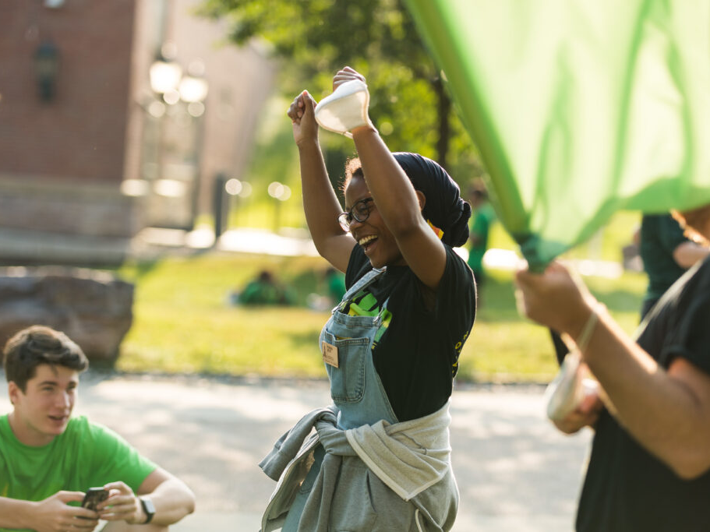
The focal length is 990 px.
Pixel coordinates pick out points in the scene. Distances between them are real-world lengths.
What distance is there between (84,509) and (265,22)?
38.9ft

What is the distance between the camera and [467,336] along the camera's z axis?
258 cm

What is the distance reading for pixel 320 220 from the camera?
3.06 m

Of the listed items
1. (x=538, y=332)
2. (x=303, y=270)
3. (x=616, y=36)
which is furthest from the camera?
(x=303, y=270)

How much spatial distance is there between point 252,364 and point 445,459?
277 inches

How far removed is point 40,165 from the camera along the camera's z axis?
19179 millimetres

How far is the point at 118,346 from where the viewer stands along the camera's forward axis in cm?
915

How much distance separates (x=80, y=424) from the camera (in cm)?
354

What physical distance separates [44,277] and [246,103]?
3074cm

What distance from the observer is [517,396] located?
8720mm

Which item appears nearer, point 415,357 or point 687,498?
point 687,498

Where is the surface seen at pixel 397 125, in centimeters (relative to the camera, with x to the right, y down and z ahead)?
(59, -192, 1349)

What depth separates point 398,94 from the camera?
13.6 m

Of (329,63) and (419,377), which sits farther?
(329,63)

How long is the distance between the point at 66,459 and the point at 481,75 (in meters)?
2.45

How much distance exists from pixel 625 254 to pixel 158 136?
12.2 metres

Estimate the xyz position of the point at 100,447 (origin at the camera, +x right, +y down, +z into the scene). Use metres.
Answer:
(-0.90, 0.64, 3.51)

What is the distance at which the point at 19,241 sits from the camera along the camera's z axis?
17.9m

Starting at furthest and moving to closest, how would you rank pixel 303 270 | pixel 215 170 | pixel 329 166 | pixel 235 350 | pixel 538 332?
pixel 215 170, pixel 329 166, pixel 303 270, pixel 538 332, pixel 235 350

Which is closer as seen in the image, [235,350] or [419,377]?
[419,377]

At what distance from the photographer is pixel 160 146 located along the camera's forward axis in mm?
26071

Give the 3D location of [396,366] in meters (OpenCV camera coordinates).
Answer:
(0.10, 0.25, 2.49)

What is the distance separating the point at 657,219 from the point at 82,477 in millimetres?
2756
